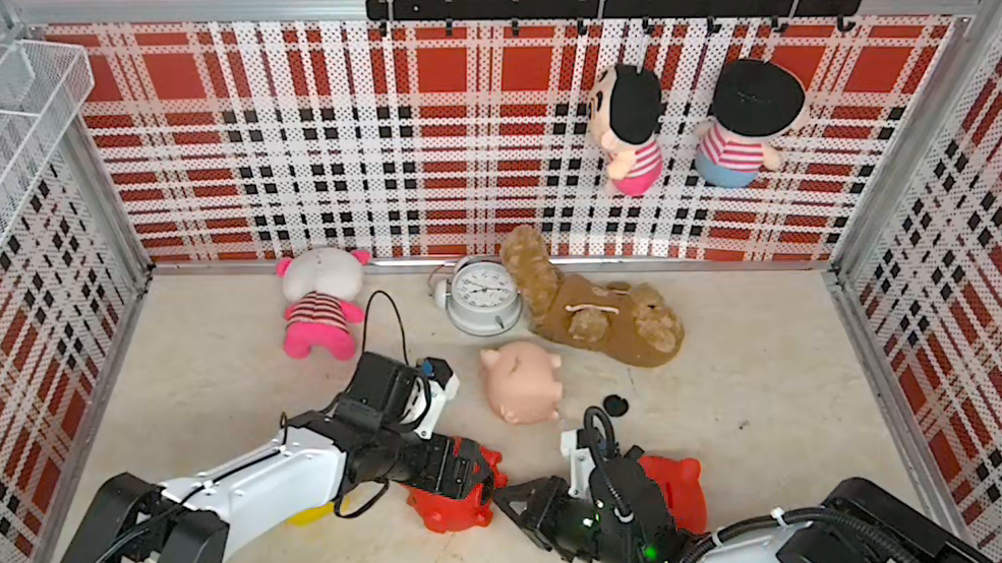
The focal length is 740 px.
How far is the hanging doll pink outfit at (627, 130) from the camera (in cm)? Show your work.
Endpoints: (627, 65), (627, 194)
Actual span ≈ 16.6 cm
Apparent span = 194 - 65 = 129 px
Distance from the camera = focal length * actual span / apparent span = 740 * 16.6 / 129 = 95.2 cm
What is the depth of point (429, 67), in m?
1.005
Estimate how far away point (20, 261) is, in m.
0.971
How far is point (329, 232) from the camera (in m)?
1.255
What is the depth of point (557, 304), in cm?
106.4
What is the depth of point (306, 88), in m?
1.029
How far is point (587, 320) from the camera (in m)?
1.008
